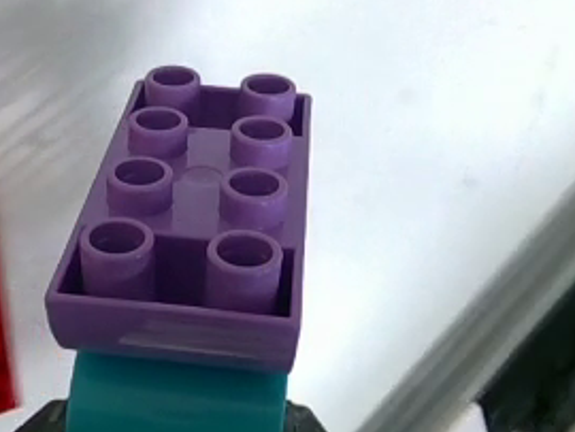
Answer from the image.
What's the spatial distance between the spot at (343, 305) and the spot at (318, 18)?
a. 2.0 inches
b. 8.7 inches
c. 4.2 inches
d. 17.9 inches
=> c. 4.2 inches
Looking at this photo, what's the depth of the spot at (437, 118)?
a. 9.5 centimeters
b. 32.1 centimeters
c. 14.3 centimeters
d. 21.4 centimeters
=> b. 32.1 centimeters
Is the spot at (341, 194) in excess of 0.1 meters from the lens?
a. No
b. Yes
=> b. Yes
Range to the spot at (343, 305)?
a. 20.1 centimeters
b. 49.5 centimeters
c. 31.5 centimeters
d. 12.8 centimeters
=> c. 31.5 centimeters
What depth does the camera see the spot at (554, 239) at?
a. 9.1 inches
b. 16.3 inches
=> b. 16.3 inches
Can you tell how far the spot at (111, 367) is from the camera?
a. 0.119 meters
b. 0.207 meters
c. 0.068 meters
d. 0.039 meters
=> a. 0.119 meters
